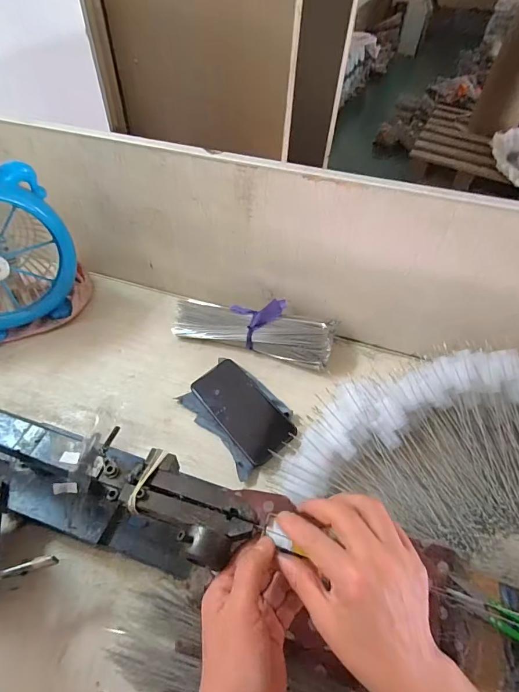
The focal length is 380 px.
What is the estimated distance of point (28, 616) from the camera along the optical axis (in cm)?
40.8

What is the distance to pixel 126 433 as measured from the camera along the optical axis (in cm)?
53.6

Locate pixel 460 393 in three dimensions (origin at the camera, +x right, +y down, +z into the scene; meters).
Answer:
(0.274, 0.065, 0.520)

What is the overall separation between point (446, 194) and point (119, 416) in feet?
1.687

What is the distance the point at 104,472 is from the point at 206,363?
288mm

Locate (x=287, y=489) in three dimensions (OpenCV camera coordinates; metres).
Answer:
(0.034, 0.175, 0.463)

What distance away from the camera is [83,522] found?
1.350 ft

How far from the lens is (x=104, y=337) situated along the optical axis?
0.644 metres

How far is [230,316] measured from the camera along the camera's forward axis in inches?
24.20

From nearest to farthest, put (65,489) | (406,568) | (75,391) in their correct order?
(406,568) < (65,489) < (75,391)

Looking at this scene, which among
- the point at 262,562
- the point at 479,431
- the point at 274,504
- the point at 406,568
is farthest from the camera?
the point at 479,431

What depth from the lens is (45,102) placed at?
2.857ft

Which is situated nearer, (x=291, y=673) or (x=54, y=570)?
(x=291, y=673)

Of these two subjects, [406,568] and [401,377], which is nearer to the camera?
[406,568]

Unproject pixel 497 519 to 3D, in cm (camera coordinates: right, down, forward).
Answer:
(29.5, 21.6, 47.1)

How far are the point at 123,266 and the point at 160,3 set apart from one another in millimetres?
1165

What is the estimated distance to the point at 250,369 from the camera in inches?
23.93

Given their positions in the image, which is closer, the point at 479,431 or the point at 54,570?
the point at 54,570

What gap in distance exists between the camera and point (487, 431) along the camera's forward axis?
0.507 m

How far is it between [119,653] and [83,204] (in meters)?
0.616

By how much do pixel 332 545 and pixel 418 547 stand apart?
193 mm

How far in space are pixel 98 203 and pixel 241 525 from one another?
0.545 metres

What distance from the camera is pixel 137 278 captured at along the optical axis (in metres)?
0.711
